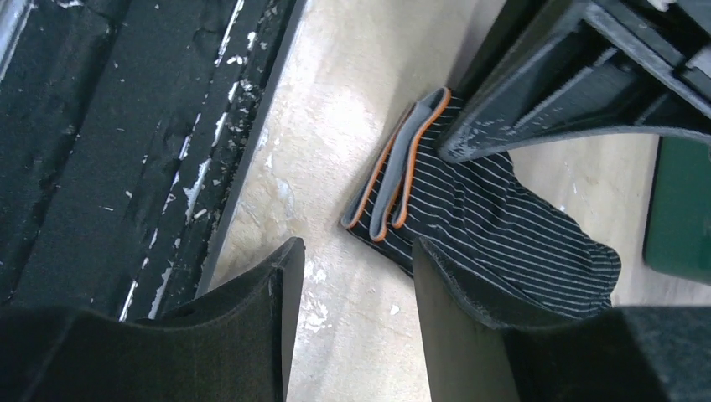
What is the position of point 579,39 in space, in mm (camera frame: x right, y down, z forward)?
(84, -65, 139)

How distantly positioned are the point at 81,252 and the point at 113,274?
12 millimetres

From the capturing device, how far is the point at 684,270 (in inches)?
13.23

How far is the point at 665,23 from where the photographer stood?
0.13 m

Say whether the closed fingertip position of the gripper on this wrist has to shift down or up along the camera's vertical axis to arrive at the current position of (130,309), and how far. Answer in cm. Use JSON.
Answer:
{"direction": "down", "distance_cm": 2.1}

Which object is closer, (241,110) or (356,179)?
(241,110)

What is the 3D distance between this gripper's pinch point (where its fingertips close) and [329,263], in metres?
0.03

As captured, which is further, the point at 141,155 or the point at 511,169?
the point at 511,169

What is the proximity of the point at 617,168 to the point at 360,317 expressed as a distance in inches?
10.97

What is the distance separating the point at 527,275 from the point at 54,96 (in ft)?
0.78

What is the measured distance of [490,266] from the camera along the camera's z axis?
7.96 inches

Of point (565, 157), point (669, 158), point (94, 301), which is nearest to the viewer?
point (94, 301)

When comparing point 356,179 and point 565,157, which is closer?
point 356,179

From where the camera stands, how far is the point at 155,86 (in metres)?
0.12

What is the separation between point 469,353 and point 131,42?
13.6 cm

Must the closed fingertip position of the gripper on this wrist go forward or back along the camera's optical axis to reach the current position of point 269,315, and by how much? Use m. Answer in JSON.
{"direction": "back", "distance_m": 0.058}

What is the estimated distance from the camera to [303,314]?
0.550 feet

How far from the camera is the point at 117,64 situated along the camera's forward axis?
117mm

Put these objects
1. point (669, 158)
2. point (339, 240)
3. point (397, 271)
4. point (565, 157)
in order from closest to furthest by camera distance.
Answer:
point (339, 240) < point (397, 271) < point (565, 157) < point (669, 158)

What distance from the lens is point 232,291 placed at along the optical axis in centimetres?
8.9

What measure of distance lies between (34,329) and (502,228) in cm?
19.9

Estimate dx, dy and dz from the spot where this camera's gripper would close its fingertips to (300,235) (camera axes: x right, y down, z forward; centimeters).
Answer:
(-2.6, -0.2, 1.3)

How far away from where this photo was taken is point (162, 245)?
0.427 feet

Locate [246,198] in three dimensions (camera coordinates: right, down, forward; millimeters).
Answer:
(-47, -4, 148)

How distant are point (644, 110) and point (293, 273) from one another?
16.0 cm

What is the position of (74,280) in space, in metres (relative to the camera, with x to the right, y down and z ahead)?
(-0.093, 0.024, 0.117)

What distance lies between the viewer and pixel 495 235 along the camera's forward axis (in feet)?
0.65
